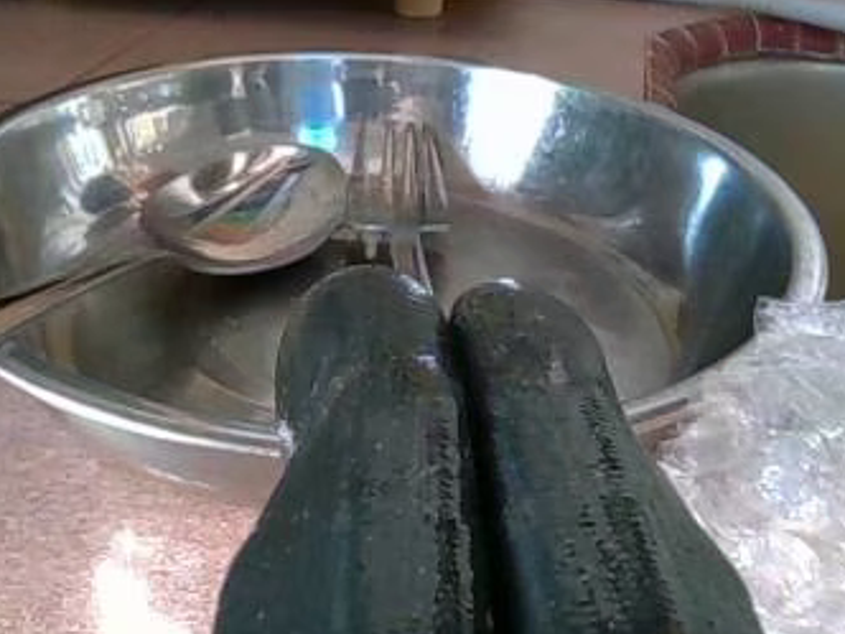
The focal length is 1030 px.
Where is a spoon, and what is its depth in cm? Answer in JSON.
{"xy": [250, 212], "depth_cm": 21.8}
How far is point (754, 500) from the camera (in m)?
0.122
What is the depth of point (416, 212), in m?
0.232
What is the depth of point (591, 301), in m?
0.215
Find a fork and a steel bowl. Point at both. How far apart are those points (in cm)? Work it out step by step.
Fork: at (398, 199), depth ≈ 23.3 cm
Steel bowl: at (601, 199), depth ≈ 23.5 cm
Difference across the image ≈ 4.7 cm
Depth difference = 23.5 − 23.3 = 0.2 cm
Total distance = √(difference across the image² + depth difference²) = √(4.7² + 0.2²) = 4.7 cm
